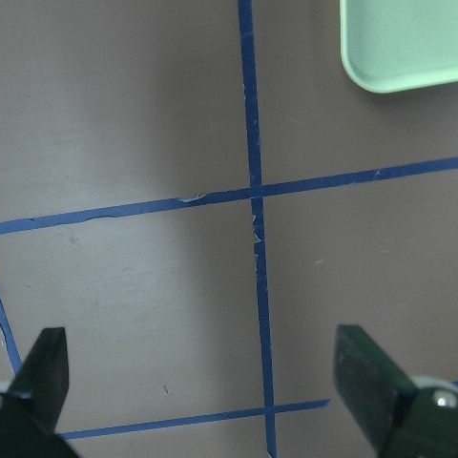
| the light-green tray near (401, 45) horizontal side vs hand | Right. |
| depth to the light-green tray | 329 mm. |
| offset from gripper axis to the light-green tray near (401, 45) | Right by 156 mm / up by 135 mm. |
